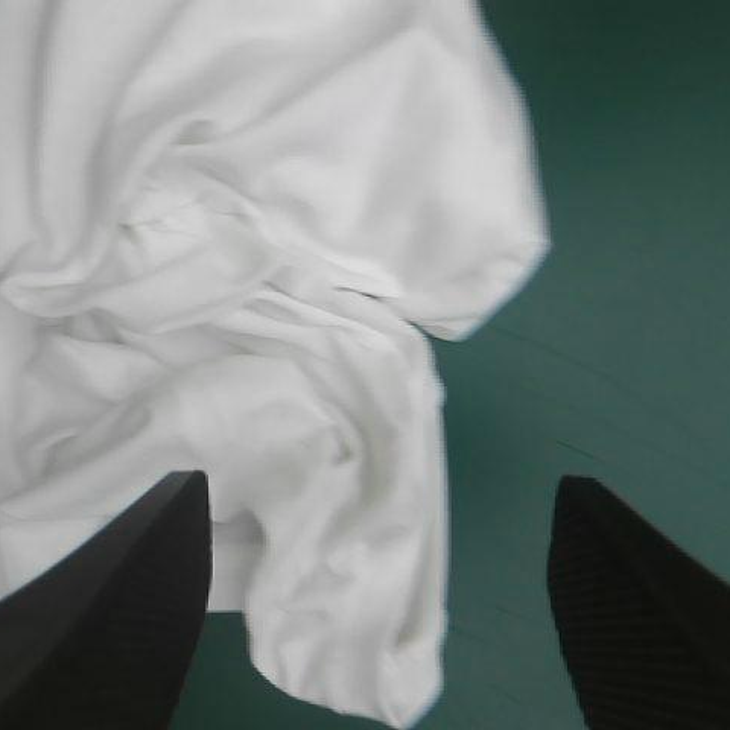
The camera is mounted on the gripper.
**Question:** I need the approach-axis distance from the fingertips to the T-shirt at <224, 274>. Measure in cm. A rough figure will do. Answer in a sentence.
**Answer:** The fingertips would draw even with the T-shirt at <224, 274> after a forward move of 13 cm.

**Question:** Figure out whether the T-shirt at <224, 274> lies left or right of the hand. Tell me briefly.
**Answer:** Measured against the claw, the T-shirt at <224, 274> lies left.

